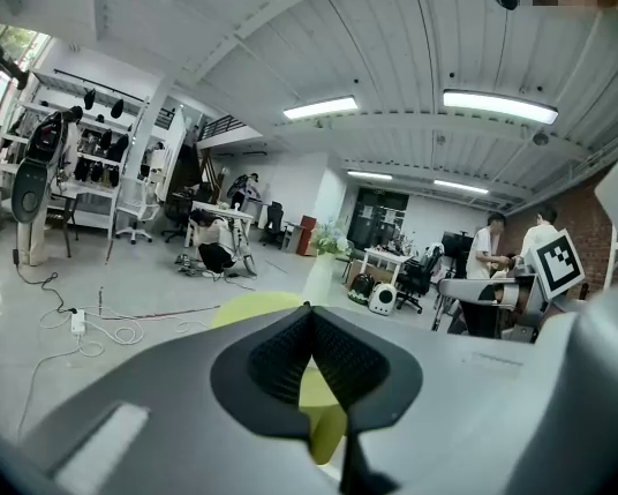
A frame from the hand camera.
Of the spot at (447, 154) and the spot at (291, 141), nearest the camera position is the spot at (447, 154).
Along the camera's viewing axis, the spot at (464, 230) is 3.98 m out.
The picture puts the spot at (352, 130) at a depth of 2.85 m.
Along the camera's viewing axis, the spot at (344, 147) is 3.62 m out.
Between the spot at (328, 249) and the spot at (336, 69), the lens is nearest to the spot at (328, 249).
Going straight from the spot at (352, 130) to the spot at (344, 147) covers 0.78 m.
